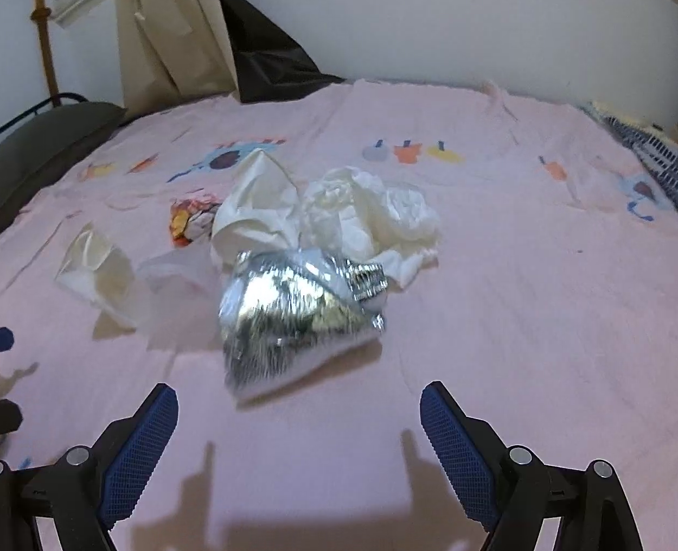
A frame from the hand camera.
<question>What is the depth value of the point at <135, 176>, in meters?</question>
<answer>0.428 meters</answer>
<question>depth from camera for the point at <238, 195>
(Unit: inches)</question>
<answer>9.0 inches</answer>
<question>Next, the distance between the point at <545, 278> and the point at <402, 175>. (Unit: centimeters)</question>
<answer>17.4 centimeters</answer>
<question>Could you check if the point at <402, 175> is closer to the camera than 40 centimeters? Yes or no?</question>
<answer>yes</answer>
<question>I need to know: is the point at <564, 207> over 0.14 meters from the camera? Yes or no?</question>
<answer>yes</answer>
